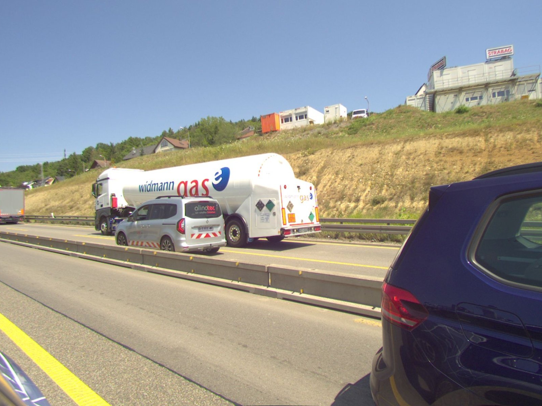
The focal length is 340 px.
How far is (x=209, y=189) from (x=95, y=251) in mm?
4731

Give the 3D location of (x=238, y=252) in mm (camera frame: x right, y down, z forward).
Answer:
(-1051, 1571, 11041)

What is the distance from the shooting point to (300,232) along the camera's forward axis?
1081cm

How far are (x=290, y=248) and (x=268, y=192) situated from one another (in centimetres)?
209

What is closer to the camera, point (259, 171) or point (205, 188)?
point (259, 171)

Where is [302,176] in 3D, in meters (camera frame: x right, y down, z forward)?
(1.12, -0.91, 11.94)

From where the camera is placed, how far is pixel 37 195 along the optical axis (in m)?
72.0

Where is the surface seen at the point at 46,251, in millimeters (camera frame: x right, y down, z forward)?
(-8211, 1723, 12577)

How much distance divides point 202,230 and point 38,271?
12.9 ft

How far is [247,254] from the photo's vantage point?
1040cm

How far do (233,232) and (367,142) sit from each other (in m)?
18.4

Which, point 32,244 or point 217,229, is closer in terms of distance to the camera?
point 217,229

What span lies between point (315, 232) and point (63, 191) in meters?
64.6

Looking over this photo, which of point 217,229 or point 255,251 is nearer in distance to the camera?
point 217,229

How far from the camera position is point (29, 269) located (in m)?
8.68

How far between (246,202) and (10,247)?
10559mm

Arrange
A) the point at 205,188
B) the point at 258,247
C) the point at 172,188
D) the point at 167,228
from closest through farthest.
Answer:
1. the point at 167,228
2. the point at 258,247
3. the point at 205,188
4. the point at 172,188

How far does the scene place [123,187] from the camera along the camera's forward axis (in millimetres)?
18912

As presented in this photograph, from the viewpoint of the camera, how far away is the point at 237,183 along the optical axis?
40.3 ft

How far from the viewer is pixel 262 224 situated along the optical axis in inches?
454

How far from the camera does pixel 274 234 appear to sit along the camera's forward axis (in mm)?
11218

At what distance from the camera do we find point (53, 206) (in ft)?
178

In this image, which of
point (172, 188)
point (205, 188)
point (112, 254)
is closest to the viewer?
point (112, 254)
